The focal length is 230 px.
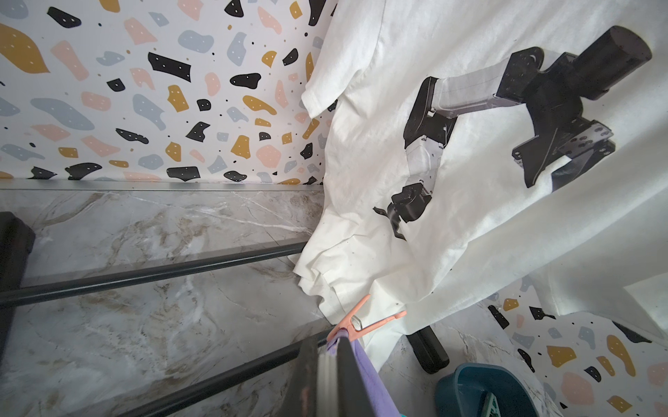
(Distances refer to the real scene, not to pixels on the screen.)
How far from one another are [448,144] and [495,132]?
0.04 meters

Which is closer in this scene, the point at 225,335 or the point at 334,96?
the point at 334,96

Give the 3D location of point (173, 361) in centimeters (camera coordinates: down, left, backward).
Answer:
(17.1, 19.9, -29.8)

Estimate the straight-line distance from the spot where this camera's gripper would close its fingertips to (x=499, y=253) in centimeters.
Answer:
25.3

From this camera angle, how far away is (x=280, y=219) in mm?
503

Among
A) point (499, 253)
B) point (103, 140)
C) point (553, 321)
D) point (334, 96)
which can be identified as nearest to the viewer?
point (499, 253)

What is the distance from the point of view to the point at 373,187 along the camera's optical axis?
0.34 meters

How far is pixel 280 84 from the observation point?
420 millimetres

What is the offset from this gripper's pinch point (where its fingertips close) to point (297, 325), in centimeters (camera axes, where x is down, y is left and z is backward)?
(11.5, 5.3, -28.8)

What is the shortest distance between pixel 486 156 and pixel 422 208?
0.10 meters

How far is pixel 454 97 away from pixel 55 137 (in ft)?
1.76

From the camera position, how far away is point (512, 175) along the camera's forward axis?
23.3cm

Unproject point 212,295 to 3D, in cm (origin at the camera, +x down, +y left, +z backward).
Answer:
(11.3, 18.2, -36.1)

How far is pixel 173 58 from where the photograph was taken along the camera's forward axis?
1.085 ft

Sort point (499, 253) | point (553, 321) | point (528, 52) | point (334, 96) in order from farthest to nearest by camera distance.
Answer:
1. point (553, 321)
2. point (334, 96)
3. point (499, 253)
4. point (528, 52)

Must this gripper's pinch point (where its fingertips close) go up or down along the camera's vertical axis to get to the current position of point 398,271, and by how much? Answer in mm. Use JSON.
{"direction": "down", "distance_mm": 34}

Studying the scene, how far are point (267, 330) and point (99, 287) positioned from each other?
0.743 feet

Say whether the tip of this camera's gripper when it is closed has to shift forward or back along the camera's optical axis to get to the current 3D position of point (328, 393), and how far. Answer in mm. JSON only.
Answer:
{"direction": "back", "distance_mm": 24}

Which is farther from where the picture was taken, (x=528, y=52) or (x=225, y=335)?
(x=225, y=335)

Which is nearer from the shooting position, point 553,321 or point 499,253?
point 499,253

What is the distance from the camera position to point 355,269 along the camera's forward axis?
441mm

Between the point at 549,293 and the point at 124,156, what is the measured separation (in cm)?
62.3

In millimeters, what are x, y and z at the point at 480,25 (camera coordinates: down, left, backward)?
(-169, -141, -219)

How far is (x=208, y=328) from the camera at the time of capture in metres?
0.33

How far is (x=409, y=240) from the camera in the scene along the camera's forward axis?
13.43 inches

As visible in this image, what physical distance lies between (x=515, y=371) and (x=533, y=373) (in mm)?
115

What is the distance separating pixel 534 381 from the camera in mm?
500
